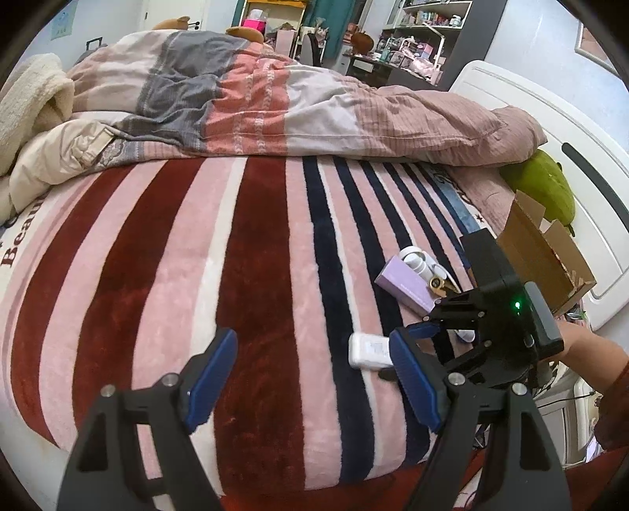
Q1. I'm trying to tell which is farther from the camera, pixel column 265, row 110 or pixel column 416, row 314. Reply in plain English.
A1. It's pixel column 265, row 110.

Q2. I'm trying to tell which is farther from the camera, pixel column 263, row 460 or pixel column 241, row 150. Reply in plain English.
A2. It's pixel column 241, row 150.

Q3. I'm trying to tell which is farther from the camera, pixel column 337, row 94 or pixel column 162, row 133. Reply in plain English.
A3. It's pixel column 337, row 94.

